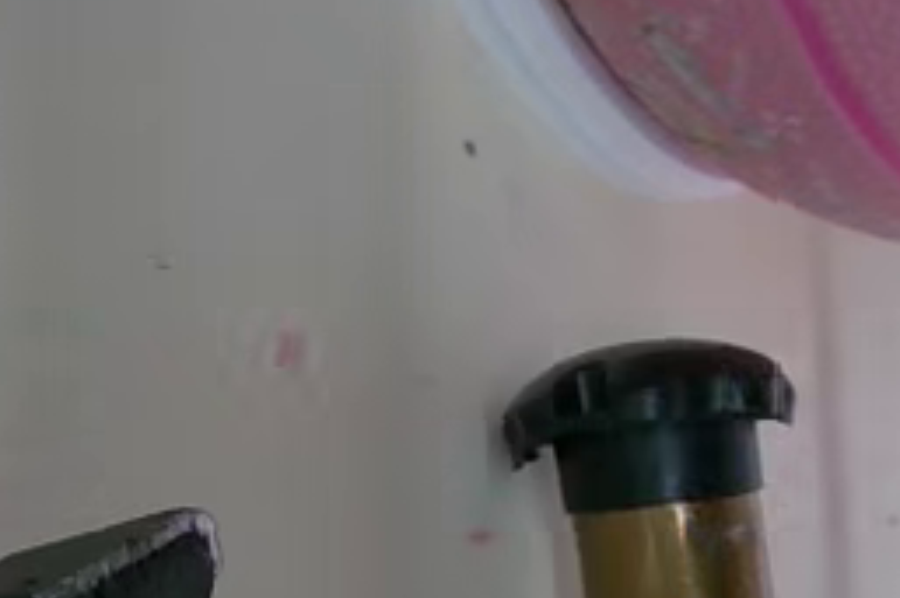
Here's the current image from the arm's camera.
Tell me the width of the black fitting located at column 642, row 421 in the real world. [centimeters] roughly 2.4 centimeters
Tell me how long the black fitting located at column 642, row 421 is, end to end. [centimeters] roughly 4.6 centimeters
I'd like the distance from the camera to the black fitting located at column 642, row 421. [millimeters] roughly 209 millimeters
